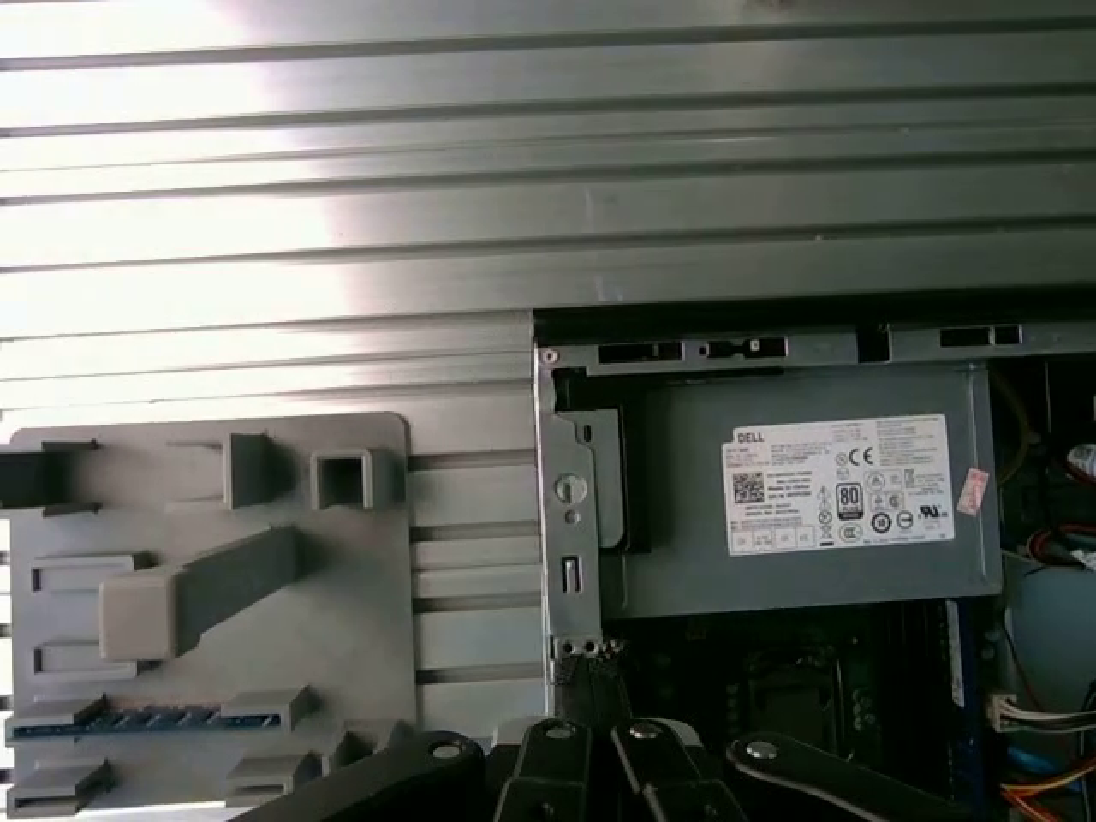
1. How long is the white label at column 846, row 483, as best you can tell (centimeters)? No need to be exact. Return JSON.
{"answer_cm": 8}
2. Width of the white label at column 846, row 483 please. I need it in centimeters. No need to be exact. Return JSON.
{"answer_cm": 4}
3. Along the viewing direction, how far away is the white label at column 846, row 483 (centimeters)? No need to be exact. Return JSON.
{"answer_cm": 23}
